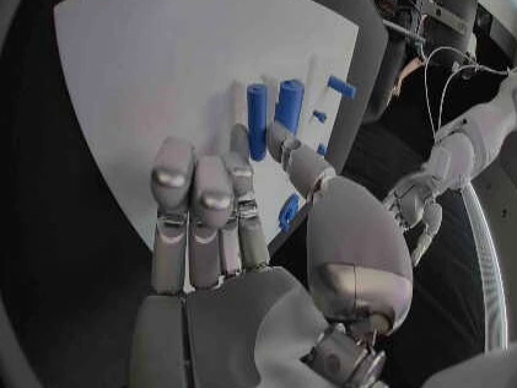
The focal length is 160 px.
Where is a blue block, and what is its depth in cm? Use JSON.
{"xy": [289, 104], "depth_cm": 14.6}
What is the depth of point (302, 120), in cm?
23.0
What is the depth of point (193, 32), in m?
0.082
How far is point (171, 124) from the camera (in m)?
0.101
